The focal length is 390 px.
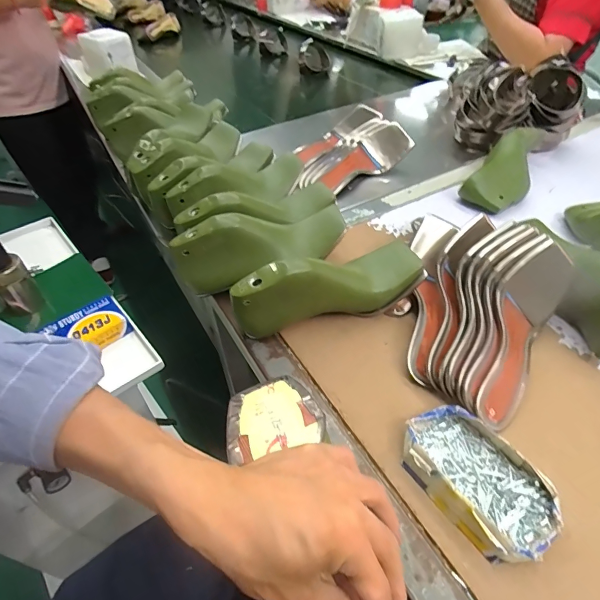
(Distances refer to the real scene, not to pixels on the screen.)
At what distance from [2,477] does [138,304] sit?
99.3 centimetres

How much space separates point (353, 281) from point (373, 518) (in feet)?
0.866

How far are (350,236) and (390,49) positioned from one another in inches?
39.62

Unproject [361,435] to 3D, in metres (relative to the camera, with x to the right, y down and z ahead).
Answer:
(0.061, 0.135, 0.390)

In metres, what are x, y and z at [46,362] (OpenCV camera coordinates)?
(-0.154, 0.038, 0.235)

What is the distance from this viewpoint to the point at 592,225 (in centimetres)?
56.6

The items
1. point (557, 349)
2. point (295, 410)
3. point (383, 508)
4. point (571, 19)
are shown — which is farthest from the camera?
point (571, 19)

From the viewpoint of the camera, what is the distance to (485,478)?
350 millimetres

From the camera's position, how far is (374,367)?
451 mm

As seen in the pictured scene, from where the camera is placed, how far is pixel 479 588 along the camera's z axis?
0.301m

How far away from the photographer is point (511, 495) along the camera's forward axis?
337 mm

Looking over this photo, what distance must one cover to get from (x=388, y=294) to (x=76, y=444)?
356mm

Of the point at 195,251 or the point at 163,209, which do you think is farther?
the point at 163,209

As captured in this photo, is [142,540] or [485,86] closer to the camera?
[142,540]

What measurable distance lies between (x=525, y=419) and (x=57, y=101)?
1.585 metres

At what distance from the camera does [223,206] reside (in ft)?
1.737

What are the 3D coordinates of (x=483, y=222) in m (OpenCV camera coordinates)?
(0.233, -0.099, 0.497)

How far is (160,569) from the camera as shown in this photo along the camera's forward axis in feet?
1.589

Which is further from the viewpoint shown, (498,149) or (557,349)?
(498,149)

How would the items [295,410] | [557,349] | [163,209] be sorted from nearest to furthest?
[295,410] → [557,349] → [163,209]

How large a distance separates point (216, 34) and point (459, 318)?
1.837 meters

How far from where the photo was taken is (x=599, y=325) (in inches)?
16.68

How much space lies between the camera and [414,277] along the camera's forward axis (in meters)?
0.471
